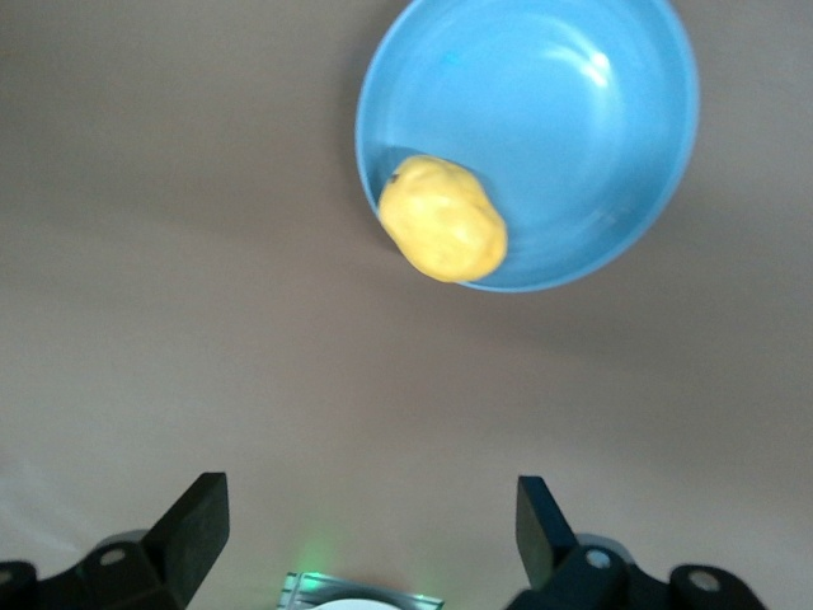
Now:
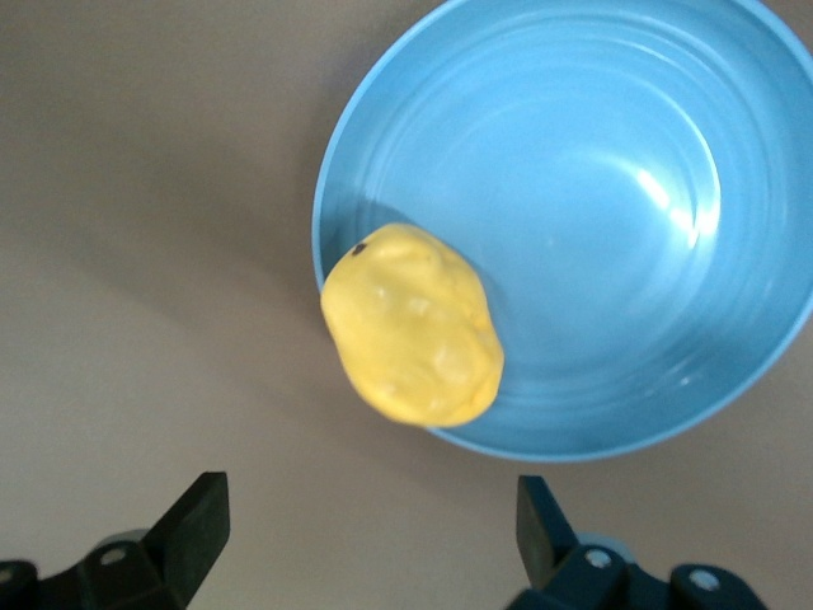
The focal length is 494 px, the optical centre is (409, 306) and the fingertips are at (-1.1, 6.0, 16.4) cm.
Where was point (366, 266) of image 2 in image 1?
[402, 187]
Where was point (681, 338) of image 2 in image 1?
[624, 177]
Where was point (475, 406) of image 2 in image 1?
[493, 257]
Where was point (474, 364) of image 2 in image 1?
[484, 229]
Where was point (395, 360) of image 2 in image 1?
[435, 240]
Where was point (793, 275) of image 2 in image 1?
[676, 118]
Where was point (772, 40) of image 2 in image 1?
out of view
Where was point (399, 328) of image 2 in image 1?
[433, 219]
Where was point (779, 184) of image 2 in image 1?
[655, 55]
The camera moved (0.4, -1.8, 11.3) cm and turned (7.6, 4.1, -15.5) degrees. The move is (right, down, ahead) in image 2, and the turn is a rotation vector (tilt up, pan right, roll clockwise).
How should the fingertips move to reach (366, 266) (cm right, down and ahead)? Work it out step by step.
Same point in image 1: (402, 187)
Lens distortion: small
With the camera's turn undone = (402, 187) rotated by (-7.6, -4.1, 15.5) degrees = (390, 251)
Shift in x = 390 - 366 = 24 px
Pixels from centre = 390 - 409 = -19 px
Depth = (focal length * move right - pixels from centre * move ahead) / shift = (494 * 0.4 - (-19) * 11.3) / 24 = (197.6 - (-214.7)) / 24 = 412.3 / 24 = 17.2 cm
Right of the camera = (x - centre x) * depth / focal length = (366 - 409) * 17.2 / 494 = -1.5 cm
Down from the camera = (y - centre y) * depth / focal length = (266 - 306) * 17.2 / 494 = -1.4 cm
From the fingertips = (right, down, depth) - fingertips = (-1.5, -1.4, 17.2) - (-1.1, 6.0, 16.4) = (-0.4, -7.4, 0.8) cm
Between the fingers? no
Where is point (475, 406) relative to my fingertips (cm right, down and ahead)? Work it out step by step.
Same point in image 1: (493, 257)
Lens distortion: small
With the camera's turn undone = (493, 257) rotated by (-7.6, -4.1, 15.5) degrees = (458, 341)
Shift in y = 341 - 406 = -65 px
Pixels from centre = 341 - 306 = 35 px
Depth = (focal length * move down - pixels from centre * move ahead) / shift = (494 * (-1.8) - 35 * 11.3) / (-65) = (-889.2 - 395.5) / (-65) = -1284.7 / (-65) = 19.8 cm
Right of the camera = (x - centre x) * depth / focal length = (475 - 409) * 19.8 / 494 = 2.6 cm
Down from the camera = (y - centre y) * depth / focal length = (406 - 306) * 19.8 / 494 = 4.0 cm
From the fingertips = (right, down, depth) - fingertips = (2.6, 4.0, 19.8) - (-1.1, 6.0, 16.4) = (3.7, -2.0, 3.4) cm
Between the fingers? no
